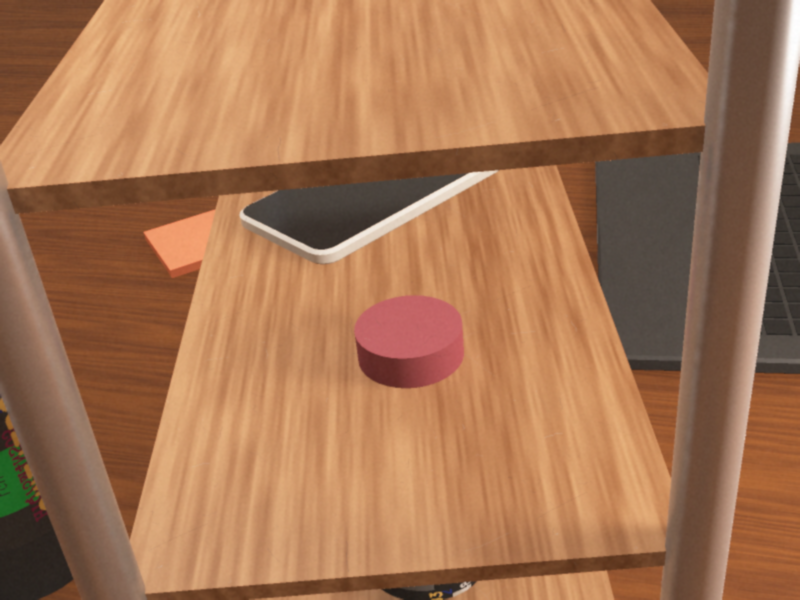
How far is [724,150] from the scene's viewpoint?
23.6 centimetres

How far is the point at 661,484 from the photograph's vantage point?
1.138ft

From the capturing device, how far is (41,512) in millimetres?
508

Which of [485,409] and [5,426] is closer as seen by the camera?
[485,409]

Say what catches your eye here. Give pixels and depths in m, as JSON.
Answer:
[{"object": "cap", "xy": [409, 341], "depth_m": 0.403}]

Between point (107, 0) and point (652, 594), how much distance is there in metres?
0.374

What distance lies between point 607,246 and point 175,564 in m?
0.497

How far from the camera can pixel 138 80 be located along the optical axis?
0.298 m

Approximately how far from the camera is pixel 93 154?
256 millimetres

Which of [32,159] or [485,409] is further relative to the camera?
[485,409]

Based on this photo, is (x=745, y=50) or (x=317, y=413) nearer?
(x=745, y=50)

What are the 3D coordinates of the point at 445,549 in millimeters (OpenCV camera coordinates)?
(15, 83, 331)

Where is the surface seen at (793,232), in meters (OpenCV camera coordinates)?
(0.297, -0.051, 0.748)

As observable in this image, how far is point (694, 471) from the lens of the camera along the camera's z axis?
29.2 centimetres

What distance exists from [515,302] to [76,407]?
223 mm

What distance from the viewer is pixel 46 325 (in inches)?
10.33

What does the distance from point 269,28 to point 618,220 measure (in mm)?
506

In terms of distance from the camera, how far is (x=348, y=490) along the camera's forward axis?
1.173 feet
